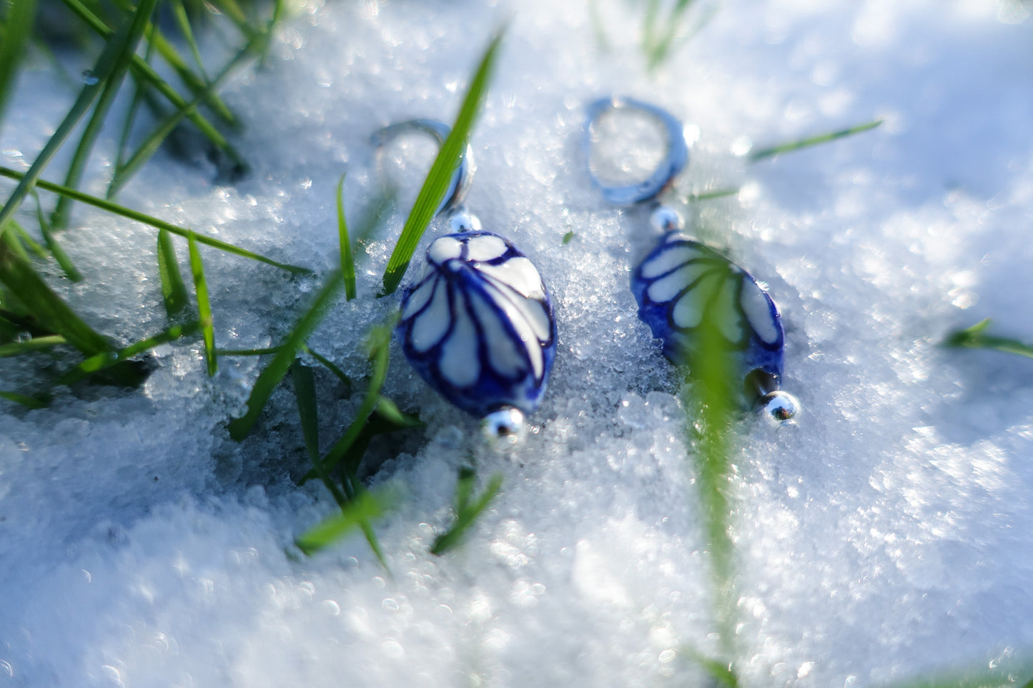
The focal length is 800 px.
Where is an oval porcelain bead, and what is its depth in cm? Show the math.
Pixel: (480, 324)
Edge pixels: (452, 233), (505, 405)
Size in the image = √((505 − 452)² + (405 − 233)²) = 180 px
Real size ≈ 1.5 cm
Distance = focal length × real size ÷ size in the image = 800 × 1.5 ÷ 180 = 6.7 cm
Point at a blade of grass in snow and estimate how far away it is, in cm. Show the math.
Pixel: (440, 169)
Edge pixels: (384, 293), (500, 31)
Size in the image = √((500 − 384)² + (293 − 31)²) = 287 px
Real size ≈ 2.5 cm
Distance = focal length × real size ÷ size in the image = 800 × 2.5 ÷ 287 = 7.0 cm
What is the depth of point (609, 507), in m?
0.068
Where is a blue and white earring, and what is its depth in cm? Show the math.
Pixel: (698, 278)
Edge pixels: (596, 101), (779, 424)
Size in the image = √((779 − 596)² + (424 − 101)²) = 371 px
Real size ≈ 3.5 cm
Distance = focal length × real size ÷ size in the image = 800 × 3.5 ÷ 371 = 7.5 cm
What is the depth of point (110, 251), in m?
0.076
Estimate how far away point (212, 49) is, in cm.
10.7
